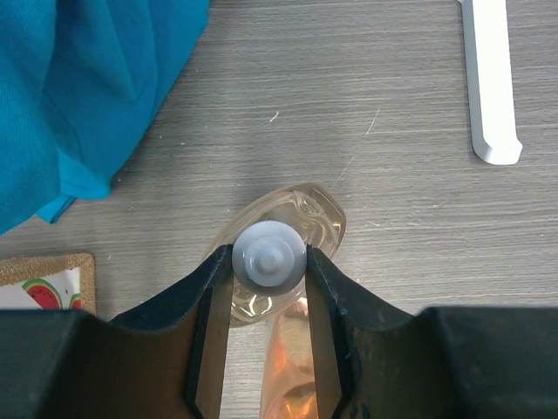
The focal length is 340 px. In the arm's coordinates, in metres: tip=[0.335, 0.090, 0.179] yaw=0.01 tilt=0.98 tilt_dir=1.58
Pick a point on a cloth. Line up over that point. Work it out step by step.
Cloth: at (90, 67)
Where the gripper would land: (269, 254)
Gap right in the picture: about -0.092 m
Gap up in the picture: about 0.096 m
Picture right, in the arm's axes = (cos(yaw), sin(yaw)) = (cos(0.01), sin(0.01)) = (1.000, 0.010)
Picture up, in the arm's axes = (-sin(yaw), cos(yaw)) = (-0.010, 1.000)
Move = gap right * picture right + gap up * picture up = -0.092 * (1.000, 0.010) + 0.096 * (-0.010, 1.000) = (-0.093, 0.095) m
Goal = tip + move = (0.335, 0.090) + (-0.093, 0.095) = (0.242, 0.185) m
Length of the move = sqrt((-0.093)^2 + 0.095^2) = 0.133 m
Lined up already (within 0.02 m)? 0.133 >= 0.02, so no
